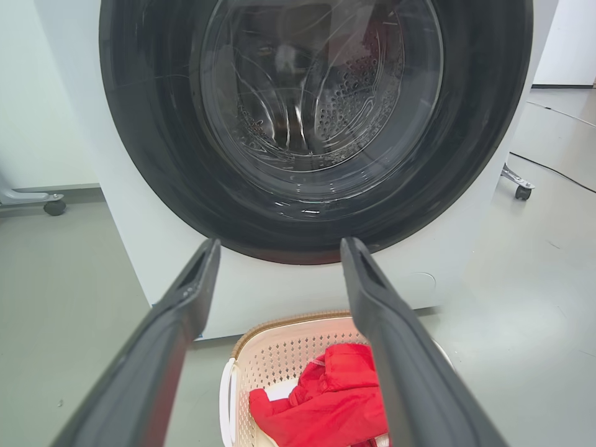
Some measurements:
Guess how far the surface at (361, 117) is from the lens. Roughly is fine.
0.44 meters
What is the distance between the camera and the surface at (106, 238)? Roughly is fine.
0.89 meters
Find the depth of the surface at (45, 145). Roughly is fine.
0.99 meters
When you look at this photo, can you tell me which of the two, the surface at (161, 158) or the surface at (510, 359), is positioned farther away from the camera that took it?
The surface at (510, 359)
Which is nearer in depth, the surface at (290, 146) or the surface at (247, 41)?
The surface at (247, 41)
